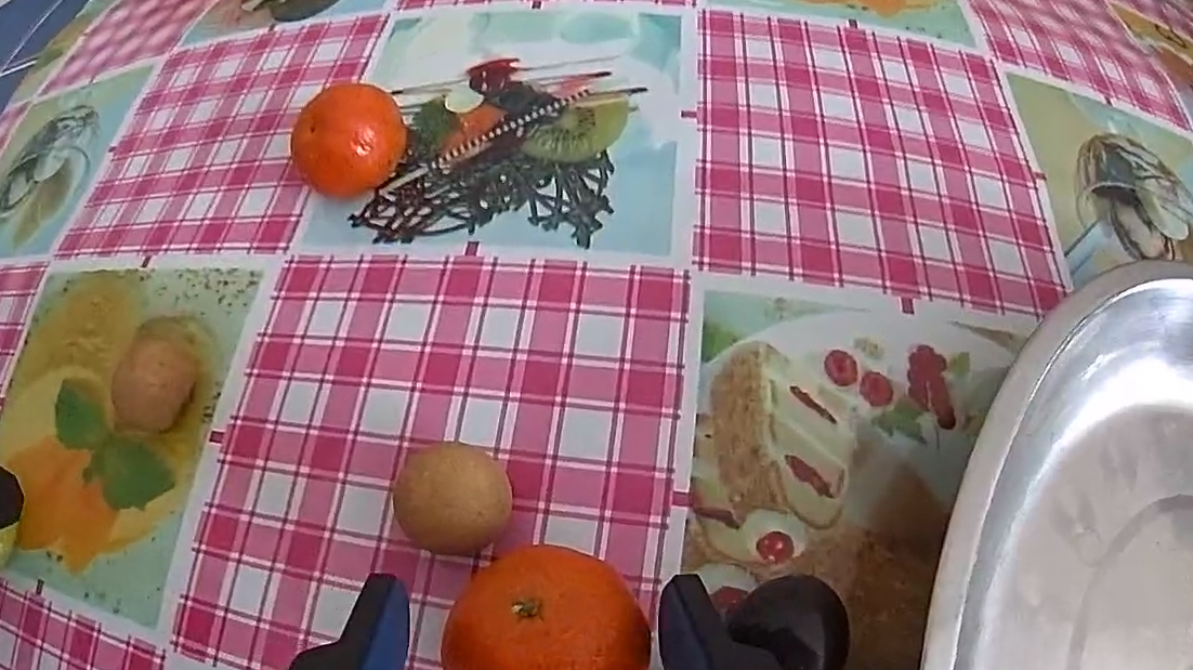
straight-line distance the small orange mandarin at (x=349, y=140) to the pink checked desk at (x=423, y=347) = 2.7 in
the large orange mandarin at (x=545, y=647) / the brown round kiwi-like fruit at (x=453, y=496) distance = 1.6 in
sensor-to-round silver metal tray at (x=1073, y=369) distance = 4.9 in
